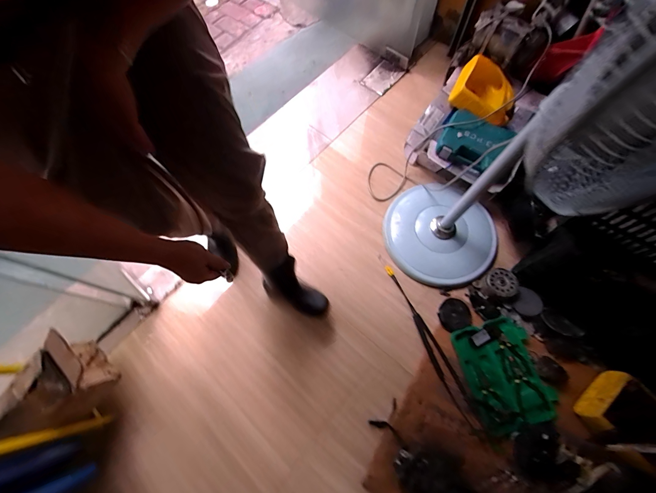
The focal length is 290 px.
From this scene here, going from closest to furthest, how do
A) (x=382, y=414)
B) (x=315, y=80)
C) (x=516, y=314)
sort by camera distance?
(x=382, y=414)
(x=516, y=314)
(x=315, y=80)

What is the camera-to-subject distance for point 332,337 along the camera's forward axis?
0.97 m

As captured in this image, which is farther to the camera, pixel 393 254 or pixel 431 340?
pixel 393 254

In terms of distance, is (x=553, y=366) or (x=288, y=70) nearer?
(x=553, y=366)

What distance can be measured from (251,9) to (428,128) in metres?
1.53

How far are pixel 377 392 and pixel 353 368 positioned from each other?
10.3cm

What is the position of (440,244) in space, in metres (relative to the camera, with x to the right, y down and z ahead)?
(0.401, -0.008, 1.044)

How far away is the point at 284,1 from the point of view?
178.8 centimetres

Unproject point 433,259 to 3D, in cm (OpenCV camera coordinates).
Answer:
(37.3, 4.7, 103.8)

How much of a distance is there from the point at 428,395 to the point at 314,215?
723mm

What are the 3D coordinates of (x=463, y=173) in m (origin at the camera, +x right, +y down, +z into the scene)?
(0.471, -0.255, 1.024)

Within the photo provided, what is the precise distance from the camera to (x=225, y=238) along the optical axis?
1.01 meters

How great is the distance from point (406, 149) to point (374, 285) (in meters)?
0.56

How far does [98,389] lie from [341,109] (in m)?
1.33

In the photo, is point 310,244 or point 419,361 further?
point 310,244

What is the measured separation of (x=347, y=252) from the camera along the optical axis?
1084mm

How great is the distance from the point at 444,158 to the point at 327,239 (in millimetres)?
505

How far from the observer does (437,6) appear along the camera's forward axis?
1.24m

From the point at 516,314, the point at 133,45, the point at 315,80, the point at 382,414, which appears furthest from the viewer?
the point at 315,80

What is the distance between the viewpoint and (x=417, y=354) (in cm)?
94.8

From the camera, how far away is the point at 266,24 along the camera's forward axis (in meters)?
1.77

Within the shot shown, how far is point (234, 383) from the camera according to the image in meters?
0.94

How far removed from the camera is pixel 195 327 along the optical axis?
1006 millimetres
